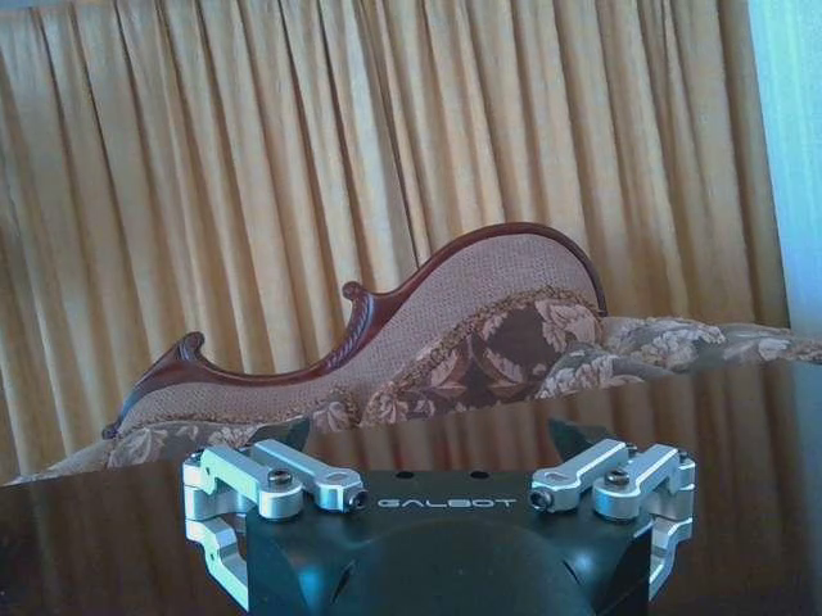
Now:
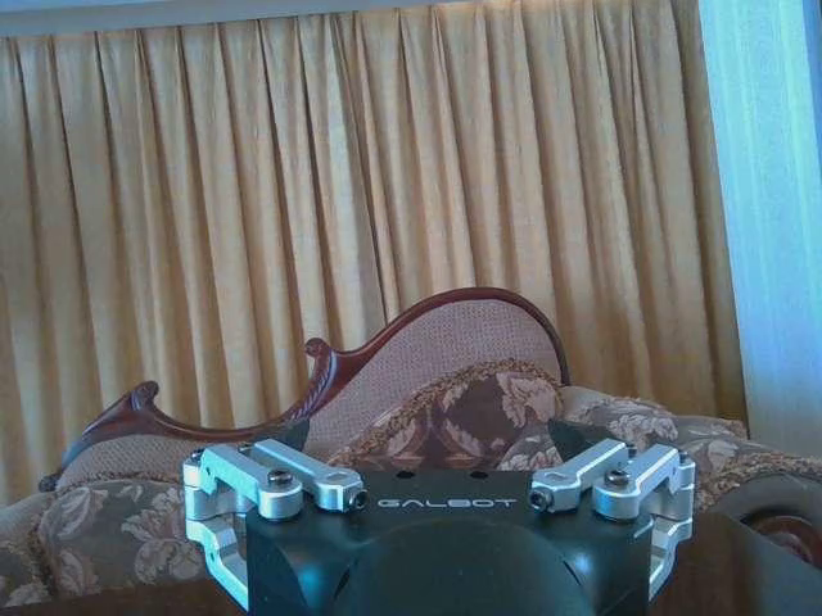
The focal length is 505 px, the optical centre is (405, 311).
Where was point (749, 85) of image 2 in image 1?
out of view
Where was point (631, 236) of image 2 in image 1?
[664, 168]
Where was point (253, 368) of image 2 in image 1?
[291, 321]
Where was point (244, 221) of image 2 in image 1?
[273, 176]
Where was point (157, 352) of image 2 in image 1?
[198, 310]
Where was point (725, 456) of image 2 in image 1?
[776, 349]
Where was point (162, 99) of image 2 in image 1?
[184, 59]
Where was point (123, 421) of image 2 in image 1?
[172, 371]
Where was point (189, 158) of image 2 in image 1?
[215, 117]
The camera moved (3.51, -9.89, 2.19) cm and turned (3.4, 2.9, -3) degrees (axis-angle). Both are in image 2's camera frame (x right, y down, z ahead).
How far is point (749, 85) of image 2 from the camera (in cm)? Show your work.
Same point in image 1: out of view, so can't triangulate
Depth ≈ 162.6 cm
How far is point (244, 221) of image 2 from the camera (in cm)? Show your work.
Same point in image 1: (273, 176)
Lens distortion: small
With the camera's turn undone = (273, 176) rotated by (-3.4, -2.9, 3) degrees = (254, 199)
Shift in y = 199 - 221 = -22 px
Pixels from centre = 199 - 311 = -112 px
Depth = (focal length * move down - pixels from centre * move ahead) / shift = (505 * (-9.89) - (-112) * 2.19) / (-22) = (-4994.45 - (-245.28)) / (-22) = -4749.17 / (-22) = 215.9 cm
